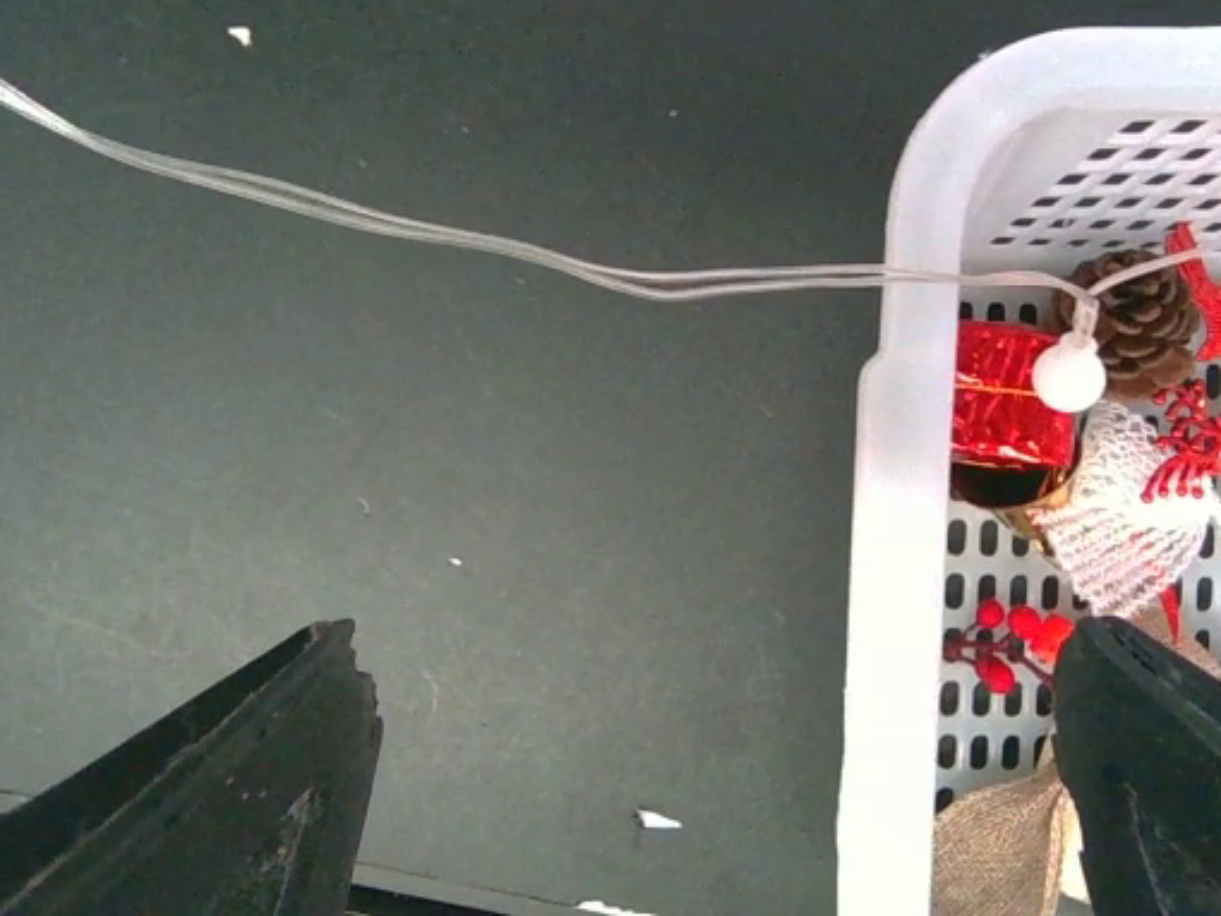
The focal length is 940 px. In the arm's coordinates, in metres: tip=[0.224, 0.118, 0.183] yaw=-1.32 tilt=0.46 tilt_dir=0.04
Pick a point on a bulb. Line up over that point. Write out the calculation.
Bulb: at (1068, 370)
Going straight down, the gripper lands at: (649, 457)
Error right in the image: about 0.097 m
Error up in the image: about 0.027 m
Image right, in the arm's axes = (cos(yaw), sin(yaw)) = (cos(-1.32), sin(-1.32)) = (0.248, -0.969)
Image up, in the arm's axes = (-sin(yaw), cos(yaw)) = (0.969, 0.248)
Move = error right * image right + error up * image up = 0.097 * (0.248, -0.969) + 0.027 * (0.969, 0.248) = (0.050, -0.087) m
Goal = tip + move = (0.224, 0.118) + (0.050, -0.087) = (0.274, 0.031) m
Distance to move = sqrt(0.050^2 + (-0.087)^2) = 0.100 m
Lined up already (within 0.02 m)? 0.100 >= 0.02, so no
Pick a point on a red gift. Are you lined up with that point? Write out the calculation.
Red gift: at (1003, 430)
Going straight down, the gripper lands at: (649, 457)
Error right in the image: about 0.084 m
Error up in the image: about 0.011 m
Image right, in the arm's axes = (cos(yaw), sin(yaw)) = (cos(-1.32), sin(-1.32)) = (0.248, -0.969)
Image up, in the arm's axes = (-sin(yaw), cos(yaw)) = (0.969, 0.248)
Move = error right * image right + error up * image up = 0.084 * (0.248, -0.969) + 0.011 * (0.969, 0.248) = (0.031, -0.079) m
Goal = tip + move = (0.224, 0.118) + (0.031, -0.079) = (0.255, 0.039) m
Distance to move = sqrt(0.031^2 + (-0.079)^2) = 0.085 m
Lined up (within 0.02 m)? 0.085 >= 0.02, so no
